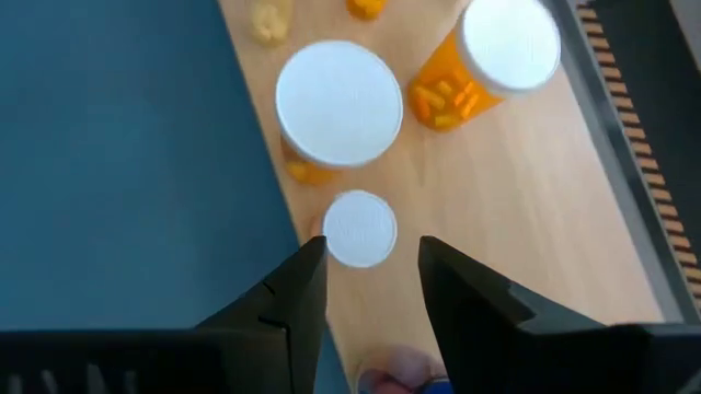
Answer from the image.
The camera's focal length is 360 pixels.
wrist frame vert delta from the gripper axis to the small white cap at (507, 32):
up by 7 cm
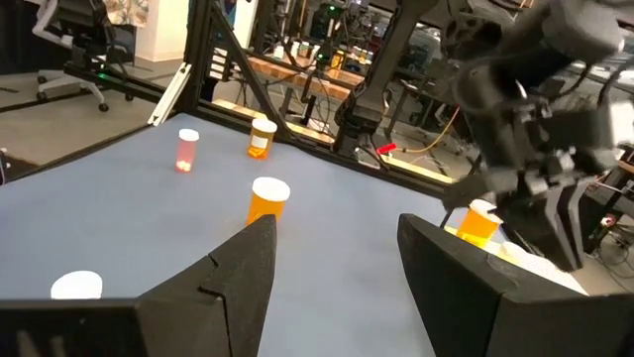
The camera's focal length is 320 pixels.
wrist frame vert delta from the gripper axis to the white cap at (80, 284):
down by 8 cm
